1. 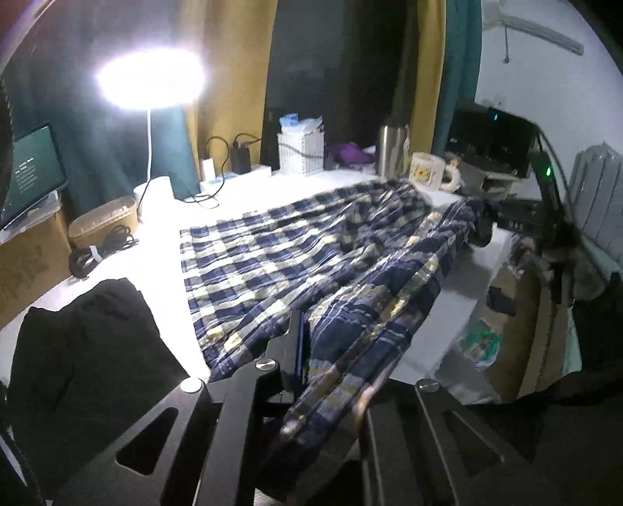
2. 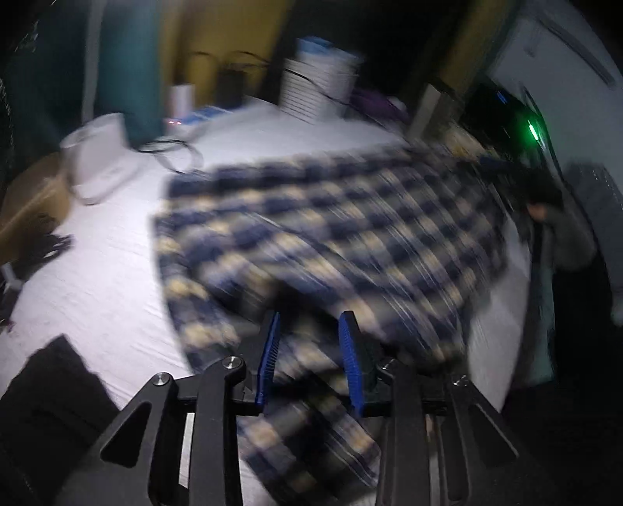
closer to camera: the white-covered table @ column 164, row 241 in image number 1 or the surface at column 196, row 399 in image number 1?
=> surface at column 196, row 399 in image number 1
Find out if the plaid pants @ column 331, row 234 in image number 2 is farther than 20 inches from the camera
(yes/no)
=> no
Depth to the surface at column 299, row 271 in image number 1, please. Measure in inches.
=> 12.2
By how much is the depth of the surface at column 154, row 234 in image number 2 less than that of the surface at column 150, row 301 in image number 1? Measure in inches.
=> 2.6
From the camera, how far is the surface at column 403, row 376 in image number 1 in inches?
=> 8.0
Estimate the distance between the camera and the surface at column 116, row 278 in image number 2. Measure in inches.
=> 6.1
